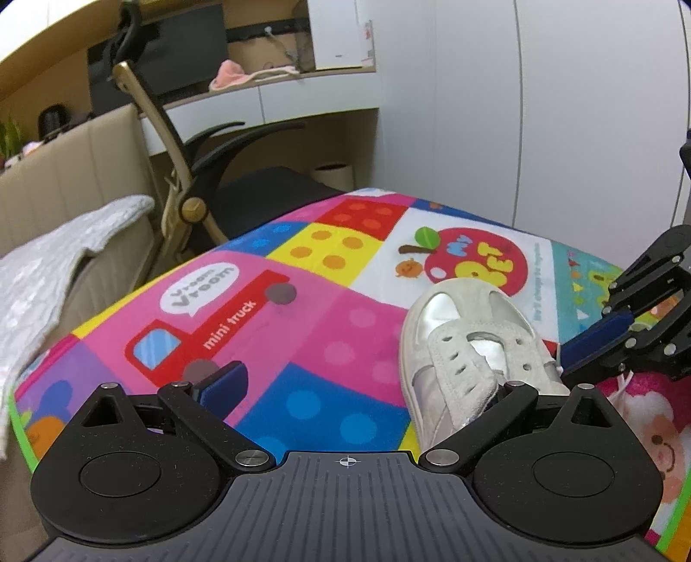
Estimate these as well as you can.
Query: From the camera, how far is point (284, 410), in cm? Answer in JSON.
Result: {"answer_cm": 19.8}
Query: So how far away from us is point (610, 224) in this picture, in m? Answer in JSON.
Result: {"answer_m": 0.433}
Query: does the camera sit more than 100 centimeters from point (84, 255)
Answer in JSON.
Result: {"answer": false}
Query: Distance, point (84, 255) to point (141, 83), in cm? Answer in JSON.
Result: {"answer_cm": 37.9}
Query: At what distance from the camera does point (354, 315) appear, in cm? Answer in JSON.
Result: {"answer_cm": 27.3}
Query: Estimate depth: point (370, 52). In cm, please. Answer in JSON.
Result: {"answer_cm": 108.2}
